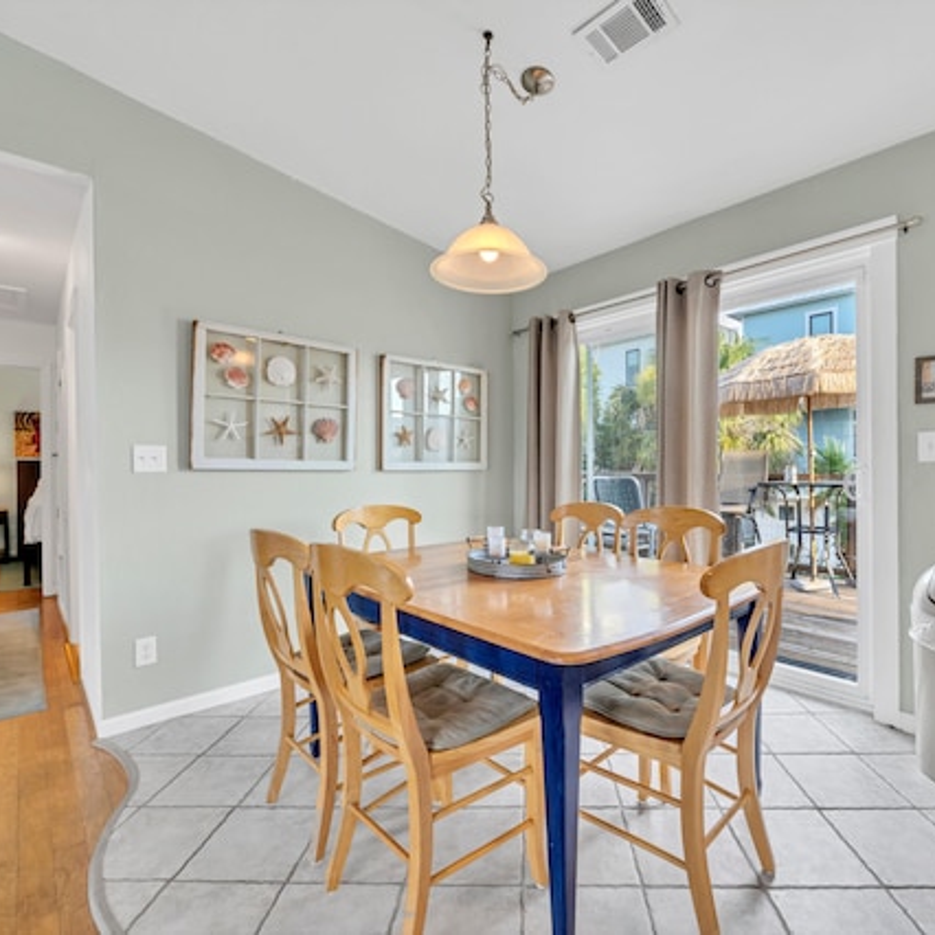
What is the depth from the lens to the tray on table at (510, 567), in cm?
191.0
